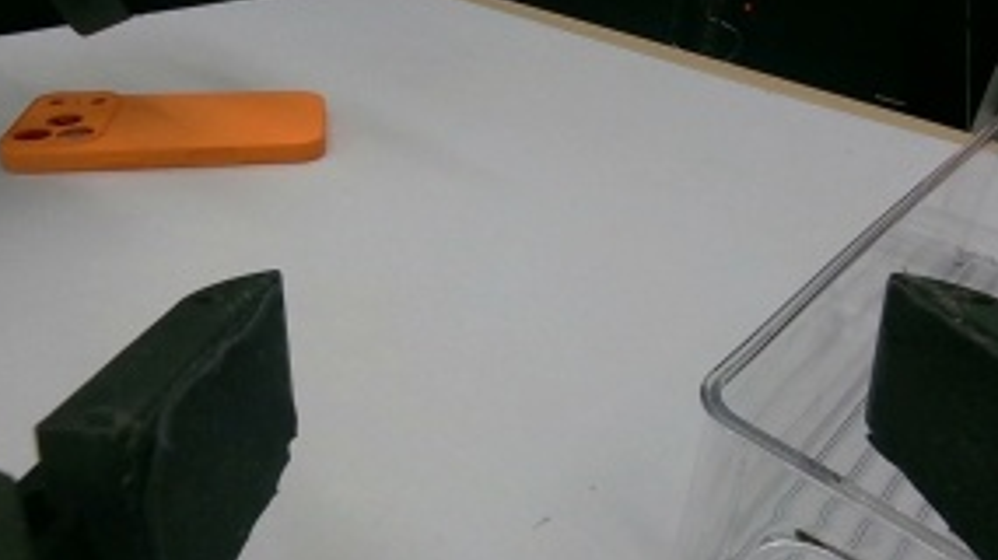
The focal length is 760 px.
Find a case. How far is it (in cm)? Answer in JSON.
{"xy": [169, 124], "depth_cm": 38.6}
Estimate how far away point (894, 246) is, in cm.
22.3
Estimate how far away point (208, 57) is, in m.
0.506
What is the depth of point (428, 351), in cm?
26.5
